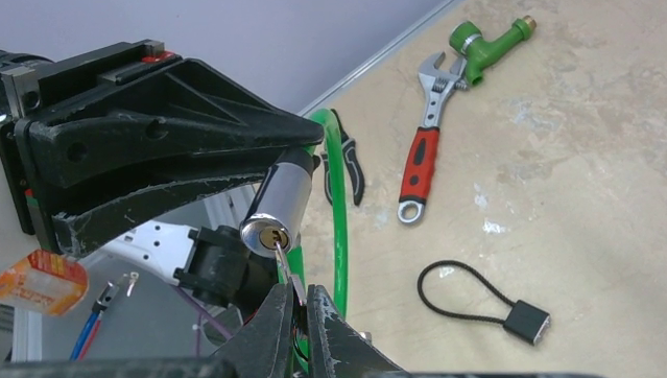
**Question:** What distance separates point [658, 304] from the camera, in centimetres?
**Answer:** 41.1cm

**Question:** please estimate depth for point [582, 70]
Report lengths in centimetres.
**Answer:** 55.1cm

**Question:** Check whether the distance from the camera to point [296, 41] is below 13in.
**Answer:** nope

